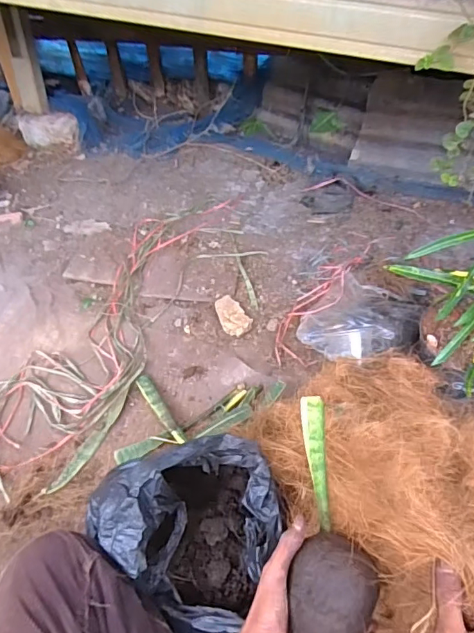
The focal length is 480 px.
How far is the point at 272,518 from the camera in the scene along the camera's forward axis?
56.7cm

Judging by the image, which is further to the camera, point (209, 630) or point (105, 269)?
point (105, 269)

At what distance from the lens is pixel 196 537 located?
646 millimetres

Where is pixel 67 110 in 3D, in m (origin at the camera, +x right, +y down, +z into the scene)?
(-0.501, -0.605, 1.423)

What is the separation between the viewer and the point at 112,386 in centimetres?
90.0

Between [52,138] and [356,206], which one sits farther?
[52,138]

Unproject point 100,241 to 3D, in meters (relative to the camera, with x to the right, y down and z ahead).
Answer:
(-0.333, -0.182, 1.176)

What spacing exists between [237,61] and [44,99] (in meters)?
0.58

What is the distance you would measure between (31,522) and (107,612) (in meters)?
0.29

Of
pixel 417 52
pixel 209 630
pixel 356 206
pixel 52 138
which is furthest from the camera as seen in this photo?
pixel 52 138

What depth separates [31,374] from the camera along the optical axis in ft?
3.04

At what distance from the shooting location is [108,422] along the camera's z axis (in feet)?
2.82

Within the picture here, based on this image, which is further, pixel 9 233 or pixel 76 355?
pixel 9 233

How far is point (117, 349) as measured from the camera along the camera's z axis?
3.150 ft

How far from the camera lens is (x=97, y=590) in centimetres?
53.7

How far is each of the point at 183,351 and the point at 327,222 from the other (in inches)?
19.97

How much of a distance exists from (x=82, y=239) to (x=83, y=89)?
2.452ft

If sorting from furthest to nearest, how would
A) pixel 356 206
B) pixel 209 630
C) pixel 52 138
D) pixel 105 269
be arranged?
pixel 52 138 > pixel 356 206 > pixel 105 269 > pixel 209 630

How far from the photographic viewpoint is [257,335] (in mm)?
985

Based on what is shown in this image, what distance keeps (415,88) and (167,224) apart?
2.190 ft

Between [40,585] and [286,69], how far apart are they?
4.362ft

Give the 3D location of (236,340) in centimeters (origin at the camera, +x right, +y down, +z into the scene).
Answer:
(-0.2, 4.9, 98.2)

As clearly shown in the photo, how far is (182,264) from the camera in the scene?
1.11m
